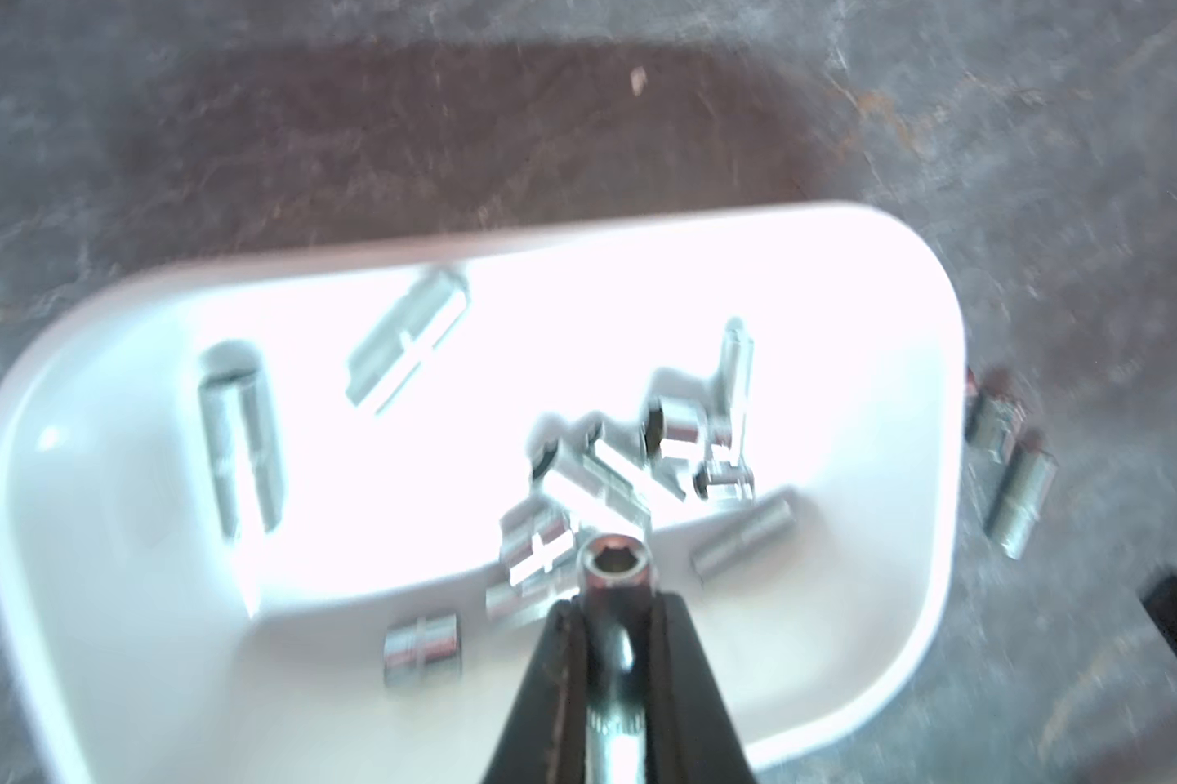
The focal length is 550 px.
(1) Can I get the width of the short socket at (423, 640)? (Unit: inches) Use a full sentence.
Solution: The short socket at (423, 640) measures 1.0 inches across.
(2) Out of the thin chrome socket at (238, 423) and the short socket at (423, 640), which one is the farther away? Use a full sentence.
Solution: When the thin chrome socket at (238, 423) and the short socket at (423, 640) are compared by camera distance, the farther is the short socket.
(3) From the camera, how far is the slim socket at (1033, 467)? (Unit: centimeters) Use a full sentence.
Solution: From the lens, the slim socket at (1033, 467) is about 26.5 centimeters away.
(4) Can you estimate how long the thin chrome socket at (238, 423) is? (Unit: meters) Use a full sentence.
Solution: Along its longest axis, the thin chrome socket at (238, 423) measures 0.046 meters.
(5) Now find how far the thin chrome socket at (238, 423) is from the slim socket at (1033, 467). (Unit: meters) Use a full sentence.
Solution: The thin chrome socket at (238, 423) lies at a distance from the slim socket at (1033, 467) of about 0.333 meters.
